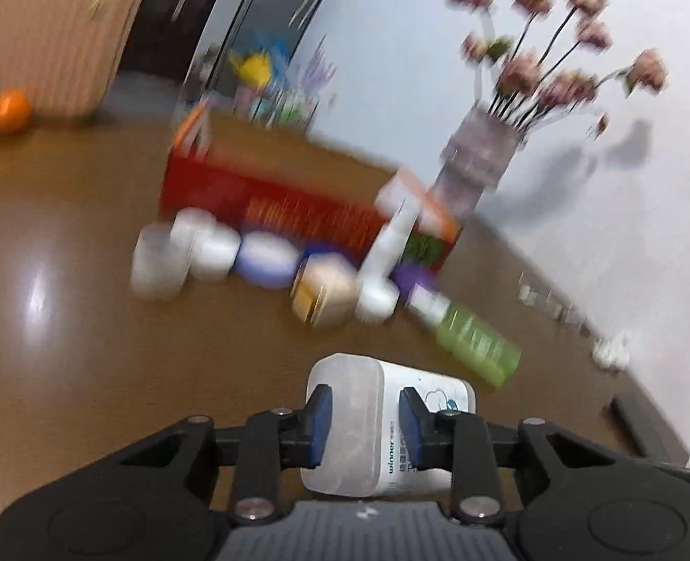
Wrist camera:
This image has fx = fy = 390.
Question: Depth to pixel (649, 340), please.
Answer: 54.7 cm.

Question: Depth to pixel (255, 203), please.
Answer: 36.6 cm.

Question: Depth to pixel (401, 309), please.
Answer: 39.2 cm.

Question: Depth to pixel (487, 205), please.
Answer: 95.3 cm.

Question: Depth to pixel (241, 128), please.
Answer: 52.4 cm.

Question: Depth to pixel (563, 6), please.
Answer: 73.6 cm.

